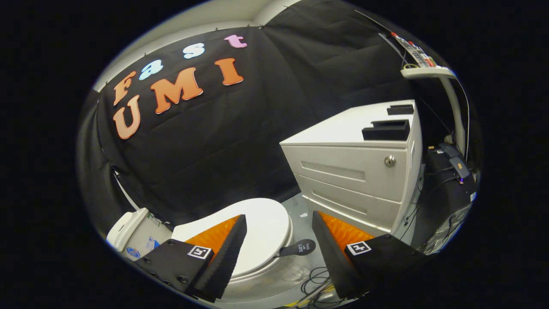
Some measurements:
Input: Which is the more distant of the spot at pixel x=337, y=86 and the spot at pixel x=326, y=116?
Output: the spot at pixel x=326, y=116
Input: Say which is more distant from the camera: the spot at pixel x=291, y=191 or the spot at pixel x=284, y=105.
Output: the spot at pixel x=291, y=191
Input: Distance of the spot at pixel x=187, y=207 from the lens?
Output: 98.0 centimeters
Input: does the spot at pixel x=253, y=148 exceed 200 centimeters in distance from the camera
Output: no
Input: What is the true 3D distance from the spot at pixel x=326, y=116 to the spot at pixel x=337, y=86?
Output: 31.8 centimeters
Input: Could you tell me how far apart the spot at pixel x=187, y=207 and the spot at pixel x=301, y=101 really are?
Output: 147.4 centimeters
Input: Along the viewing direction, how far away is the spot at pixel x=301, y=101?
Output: 112.9 centimeters
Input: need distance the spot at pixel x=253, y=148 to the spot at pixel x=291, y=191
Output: 61.1 centimeters
